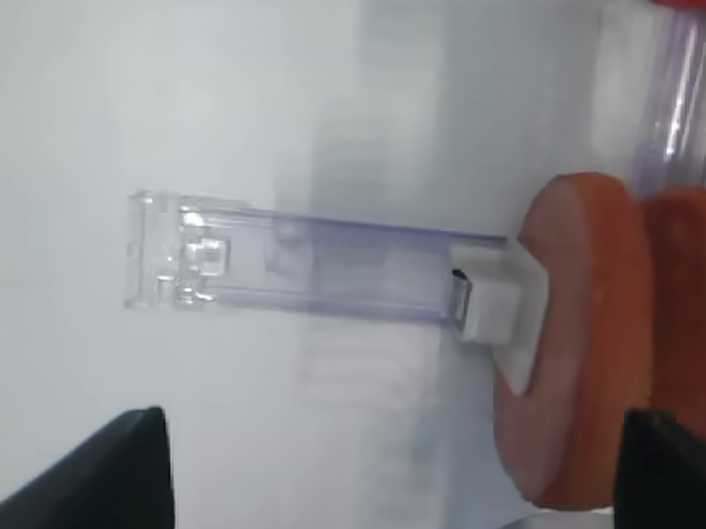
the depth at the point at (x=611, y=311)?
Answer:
18.8cm
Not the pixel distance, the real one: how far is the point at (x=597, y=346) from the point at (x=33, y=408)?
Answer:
20.3cm
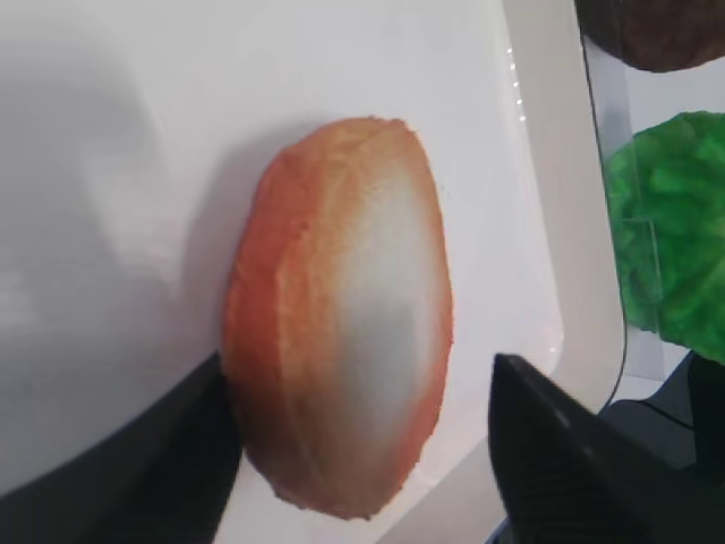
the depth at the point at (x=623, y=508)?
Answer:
6.5cm
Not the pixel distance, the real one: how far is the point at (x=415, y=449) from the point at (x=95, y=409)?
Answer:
7.5cm
